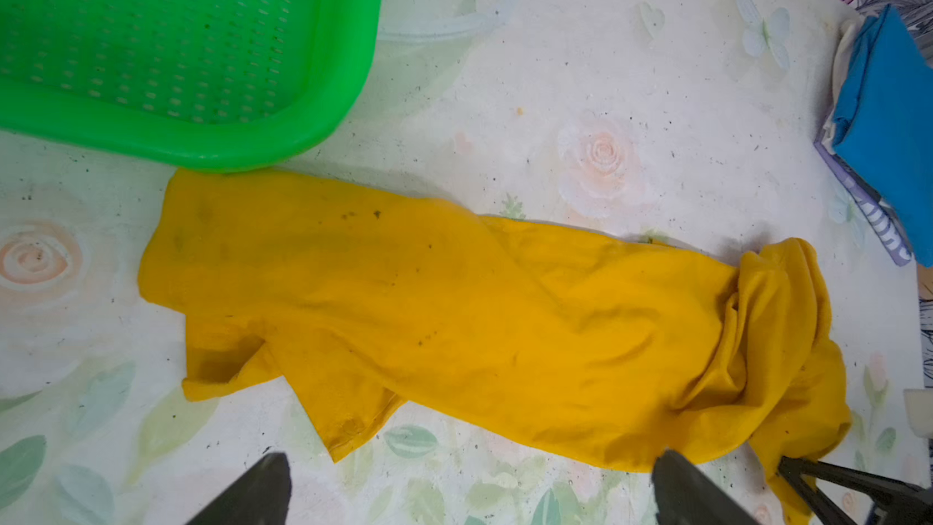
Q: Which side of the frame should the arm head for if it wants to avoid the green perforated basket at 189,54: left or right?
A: Right.
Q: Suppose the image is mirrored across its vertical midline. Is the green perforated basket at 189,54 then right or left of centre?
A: Right.
